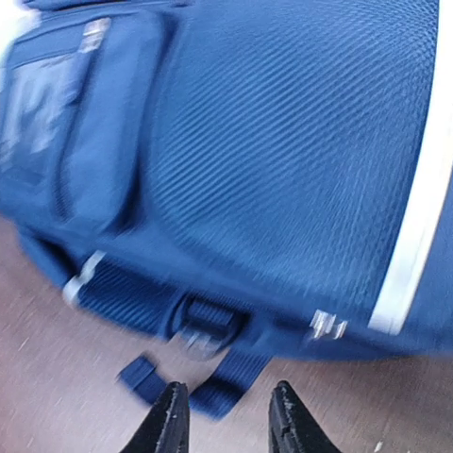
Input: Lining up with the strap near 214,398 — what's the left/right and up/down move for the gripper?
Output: 0.7 centimetres left, 8.4 centimetres down
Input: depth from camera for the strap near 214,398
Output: 17.9 centimetres
